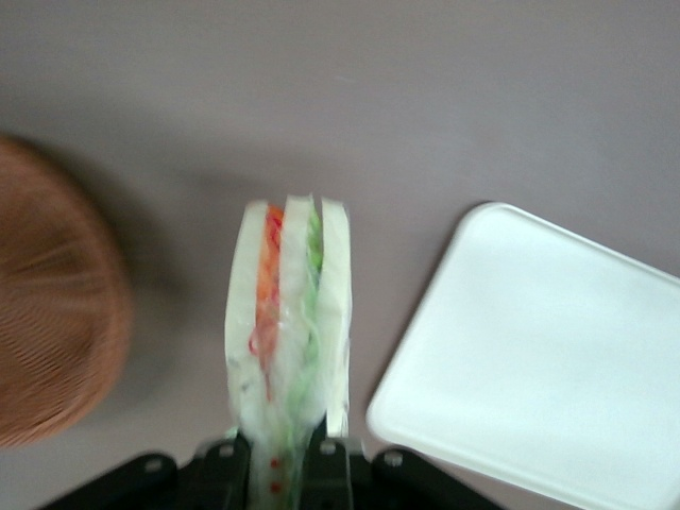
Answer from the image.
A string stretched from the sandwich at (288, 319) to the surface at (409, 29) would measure 291 millimetres.
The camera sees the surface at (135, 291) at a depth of 395 millimetres.
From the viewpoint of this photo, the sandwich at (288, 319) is 146 millimetres away.
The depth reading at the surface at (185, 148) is 359 millimetres.
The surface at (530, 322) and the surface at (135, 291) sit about 386 millimetres from each other.
